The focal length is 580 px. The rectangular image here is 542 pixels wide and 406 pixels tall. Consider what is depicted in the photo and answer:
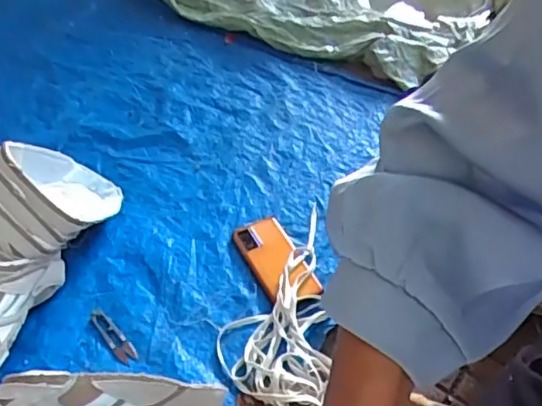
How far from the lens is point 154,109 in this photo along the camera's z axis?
3.660ft

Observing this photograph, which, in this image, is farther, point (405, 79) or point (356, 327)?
point (405, 79)

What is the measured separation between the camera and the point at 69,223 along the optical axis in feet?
2.551

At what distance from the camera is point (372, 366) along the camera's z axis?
0.898ft

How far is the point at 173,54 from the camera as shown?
1.269 m

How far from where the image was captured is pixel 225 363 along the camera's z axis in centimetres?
75.8

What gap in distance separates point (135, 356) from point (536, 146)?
0.620 metres

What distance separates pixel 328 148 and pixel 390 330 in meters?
0.793

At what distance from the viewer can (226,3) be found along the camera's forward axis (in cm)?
136.7

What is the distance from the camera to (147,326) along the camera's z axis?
792mm

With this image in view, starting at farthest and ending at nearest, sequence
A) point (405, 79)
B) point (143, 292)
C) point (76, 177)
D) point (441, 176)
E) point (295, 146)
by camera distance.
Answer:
point (405, 79) → point (295, 146) → point (76, 177) → point (143, 292) → point (441, 176)

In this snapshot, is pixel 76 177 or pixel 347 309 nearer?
pixel 347 309

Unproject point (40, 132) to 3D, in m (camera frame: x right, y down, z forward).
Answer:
(-0.427, -0.131, 1.072)

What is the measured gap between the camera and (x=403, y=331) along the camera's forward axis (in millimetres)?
282

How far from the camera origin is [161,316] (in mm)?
801

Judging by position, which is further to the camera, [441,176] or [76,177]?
[76,177]

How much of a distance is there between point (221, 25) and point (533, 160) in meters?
1.119

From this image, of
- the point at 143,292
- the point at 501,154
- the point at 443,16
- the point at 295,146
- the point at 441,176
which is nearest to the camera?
the point at 501,154

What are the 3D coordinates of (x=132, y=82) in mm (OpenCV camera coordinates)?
(-284, -248, 1188)

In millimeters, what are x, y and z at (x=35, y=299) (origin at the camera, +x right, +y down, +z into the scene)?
(-317, 131, 777)

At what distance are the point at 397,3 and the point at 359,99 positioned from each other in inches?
14.80

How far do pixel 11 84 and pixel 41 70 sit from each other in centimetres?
7.5

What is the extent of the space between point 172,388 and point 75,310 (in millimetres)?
281
